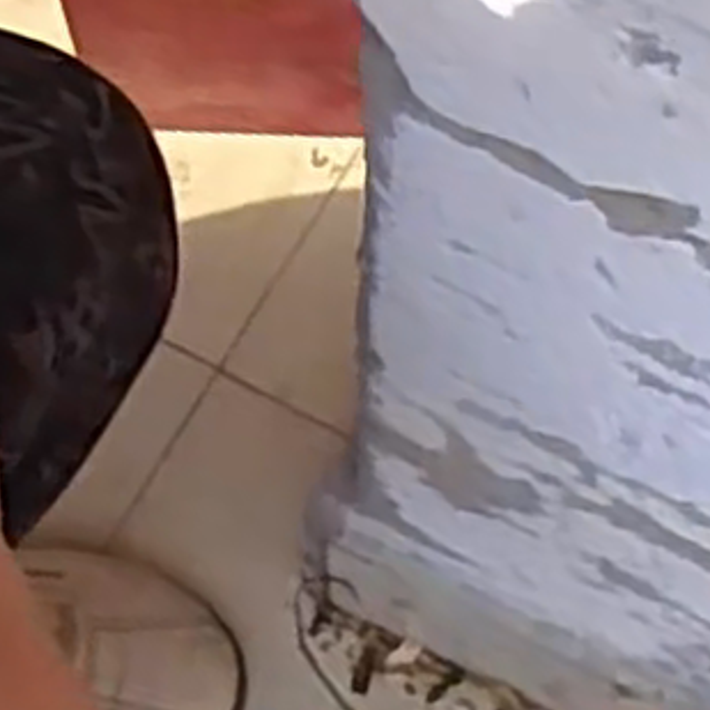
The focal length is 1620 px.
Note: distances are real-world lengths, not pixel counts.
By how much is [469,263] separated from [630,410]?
0.217 feet

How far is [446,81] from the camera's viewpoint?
330mm

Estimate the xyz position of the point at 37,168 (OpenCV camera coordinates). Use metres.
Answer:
(-0.078, -0.046, 0.400)

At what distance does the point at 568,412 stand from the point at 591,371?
37mm

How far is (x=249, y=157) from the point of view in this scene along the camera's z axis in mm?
893

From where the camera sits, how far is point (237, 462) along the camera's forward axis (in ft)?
2.694

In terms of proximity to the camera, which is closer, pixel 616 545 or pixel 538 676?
pixel 616 545

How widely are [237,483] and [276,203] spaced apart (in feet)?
0.528

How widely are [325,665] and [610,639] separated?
0.170m

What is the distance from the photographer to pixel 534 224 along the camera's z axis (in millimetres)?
371

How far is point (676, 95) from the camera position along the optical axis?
0.295 metres

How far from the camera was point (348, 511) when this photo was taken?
0.688 metres

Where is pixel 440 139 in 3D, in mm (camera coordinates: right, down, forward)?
(19, -48, 360)

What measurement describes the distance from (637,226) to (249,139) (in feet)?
1.869

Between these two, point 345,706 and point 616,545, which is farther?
point 345,706

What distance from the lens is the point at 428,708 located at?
2.521 feet

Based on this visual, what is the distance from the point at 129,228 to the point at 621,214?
0.138 m

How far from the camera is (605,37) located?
0.955 feet

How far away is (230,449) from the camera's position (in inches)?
32.47

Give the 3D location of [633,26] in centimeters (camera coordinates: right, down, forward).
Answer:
(4.9, -5.8, 28.2)
